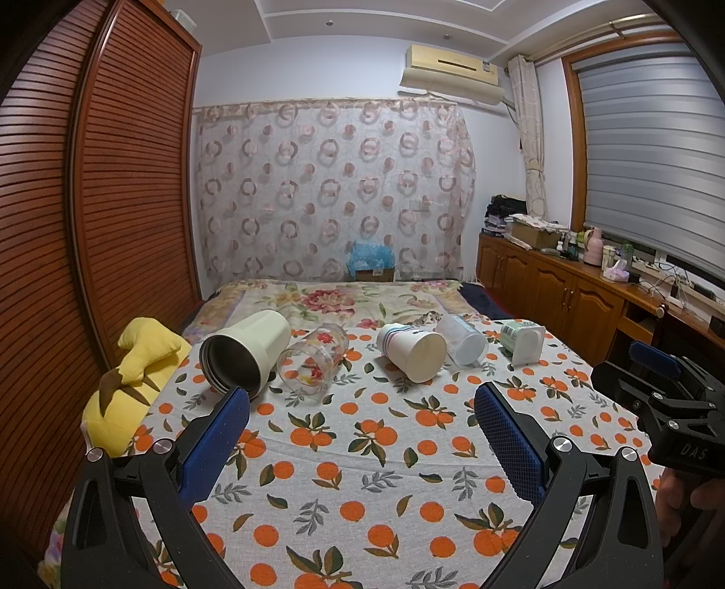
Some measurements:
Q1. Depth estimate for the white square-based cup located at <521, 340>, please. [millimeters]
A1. 381 mm.

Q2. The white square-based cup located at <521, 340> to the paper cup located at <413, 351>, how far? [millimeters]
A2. 191 mm.

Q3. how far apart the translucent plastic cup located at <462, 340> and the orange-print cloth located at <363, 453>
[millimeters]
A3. 216 mm.

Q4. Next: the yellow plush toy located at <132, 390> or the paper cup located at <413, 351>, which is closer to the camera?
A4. The paper cup.

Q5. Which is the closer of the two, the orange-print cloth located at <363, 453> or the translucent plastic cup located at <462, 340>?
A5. The orange-print cloth.

